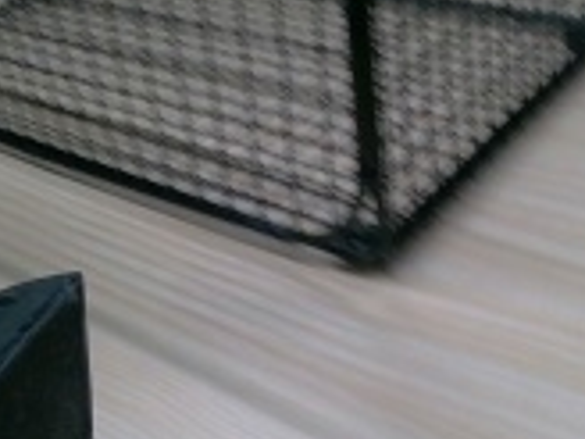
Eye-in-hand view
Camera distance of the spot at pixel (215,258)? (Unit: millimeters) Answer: 245 mm
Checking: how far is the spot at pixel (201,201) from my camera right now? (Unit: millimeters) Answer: 262 mm
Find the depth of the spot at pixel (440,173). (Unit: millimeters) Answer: 266 mm
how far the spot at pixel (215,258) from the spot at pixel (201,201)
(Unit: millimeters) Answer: 25 mm
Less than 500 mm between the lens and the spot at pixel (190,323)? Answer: Yes
